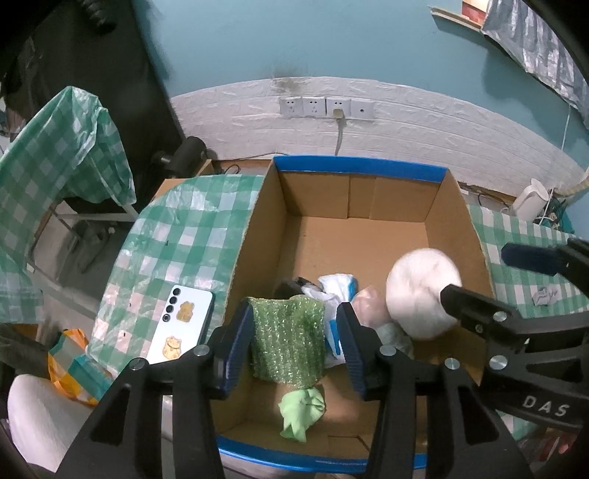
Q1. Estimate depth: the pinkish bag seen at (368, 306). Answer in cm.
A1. From where the picture was taken, the pinkish bag seen at (368, 306) is about 21.7 cm away.

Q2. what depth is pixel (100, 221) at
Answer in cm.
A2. Pixel (100, 221) lies at roughly 88.5 cm from the camera.

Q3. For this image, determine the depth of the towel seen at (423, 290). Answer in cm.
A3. From the viewpoint of this photo, the towel seen at (423, 290) is 17.3 cm away.

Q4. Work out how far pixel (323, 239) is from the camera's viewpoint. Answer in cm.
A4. The camera sees pixel (323, 239) at a depth of 31.8 cm.

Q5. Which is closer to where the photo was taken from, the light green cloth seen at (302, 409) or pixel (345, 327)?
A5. From the camera's viewpoint, the closer of the light green cloth seen at (302, 409) and pixel (345, 327) is pixel (345, 327).

